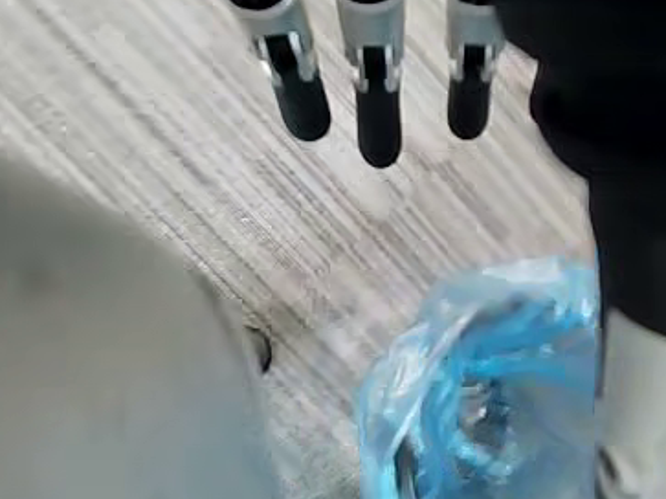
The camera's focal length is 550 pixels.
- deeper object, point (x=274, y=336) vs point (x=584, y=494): Point (x=274, y=336)
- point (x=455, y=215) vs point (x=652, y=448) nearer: Point (x=652, y=448)
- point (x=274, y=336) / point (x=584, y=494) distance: 33.6cm
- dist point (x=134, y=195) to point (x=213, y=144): 9.2cm
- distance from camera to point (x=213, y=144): 61.1cm
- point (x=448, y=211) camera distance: 65.1cm
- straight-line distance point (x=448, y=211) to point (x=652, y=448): 59.7cm
